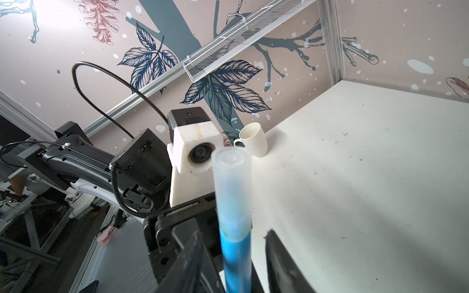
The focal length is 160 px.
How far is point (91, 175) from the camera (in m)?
0.272
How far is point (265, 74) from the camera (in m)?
0.658
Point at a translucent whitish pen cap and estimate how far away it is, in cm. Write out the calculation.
Position in the image: (232, 213)
Endpoints: (231, 147), (231, 241)
Size in the image = 241 - 147 = 94 px
True size ~ 3.9 cm
Distance = focal length * true size / size in the image = 160 * 3.9 / 94 = 6.6 cm
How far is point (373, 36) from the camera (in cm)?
53.1
